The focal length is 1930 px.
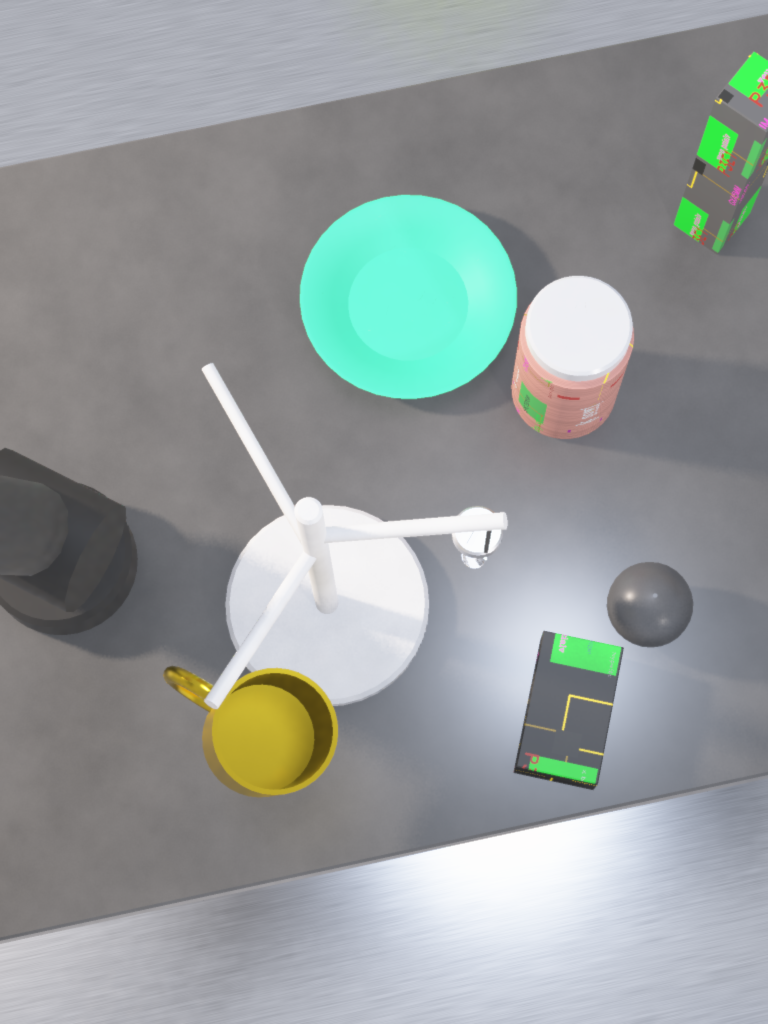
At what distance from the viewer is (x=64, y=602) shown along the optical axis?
47.23 inches

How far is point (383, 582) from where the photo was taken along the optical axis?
129.7cm

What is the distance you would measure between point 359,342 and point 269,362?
2.55 inches

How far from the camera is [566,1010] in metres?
1.95

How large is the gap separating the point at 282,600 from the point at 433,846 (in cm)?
24.3

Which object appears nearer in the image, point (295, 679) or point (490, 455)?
point (295, 679)

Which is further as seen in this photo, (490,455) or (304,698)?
(490,455)

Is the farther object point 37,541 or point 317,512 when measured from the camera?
point 37,541

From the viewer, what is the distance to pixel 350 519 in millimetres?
1308

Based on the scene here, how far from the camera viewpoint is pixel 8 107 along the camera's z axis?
2.21m

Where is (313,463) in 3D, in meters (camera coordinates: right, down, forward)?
(-0.049, -0.034, 1.333)

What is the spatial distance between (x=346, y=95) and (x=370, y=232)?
0.89 meters

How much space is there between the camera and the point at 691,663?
1.29m

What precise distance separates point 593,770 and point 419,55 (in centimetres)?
119.9

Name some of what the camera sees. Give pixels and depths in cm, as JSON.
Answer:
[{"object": "ball", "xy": [650, 604], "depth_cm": 124.8}, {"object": "box", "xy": [729, 159], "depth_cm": 123.8}]

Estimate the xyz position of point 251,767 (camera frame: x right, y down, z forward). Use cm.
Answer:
(-8.3, 15.9, 120.1)

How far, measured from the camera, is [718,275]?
1364 mm

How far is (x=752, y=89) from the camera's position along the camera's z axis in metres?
1.18
